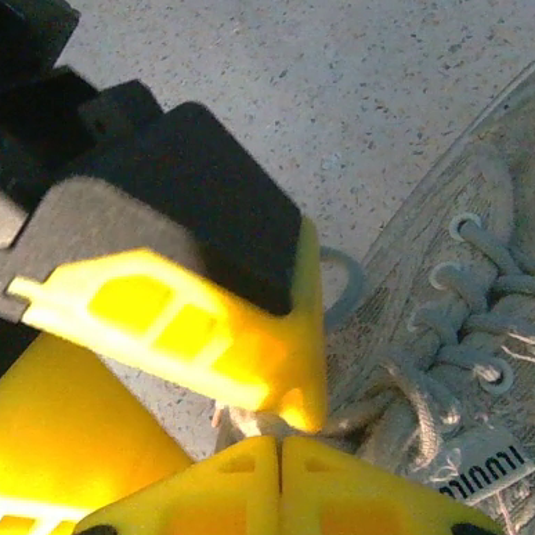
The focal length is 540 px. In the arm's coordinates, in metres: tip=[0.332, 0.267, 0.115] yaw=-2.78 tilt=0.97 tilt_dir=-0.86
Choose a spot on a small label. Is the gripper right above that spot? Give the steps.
Small label: at (480, 470)
Spot straight below the gripper: (425, 487)
Gap right in the image ≈ 0.025 m
Gap up in the image ≈ 0.001 m
Image right, in the arm's axes = (cos(yaw), sin(yaw)) = (cos(-2.78), sin(-2.78)) = (-0.935, -0.354)
Image up, in the arm's axes = (-sin(yaw), cos(yaw)) = (0.354, -0.935)
Move = gap right · image right + gap up · image up = 0.025 · (-0.935, -0.354) + 0.001 · (0.354, -0.935) = (-0.023, -0.010) m
New position = tip + move = (0.332, 0.267) + (-0.023, -0.010) = (0.309, 0.257) m
Length of the move = √((-0.023)² + (-0.010)²) = 0.025 m
Lined up (within 0.02 m)? 0.025 ≥ 0.02, so no
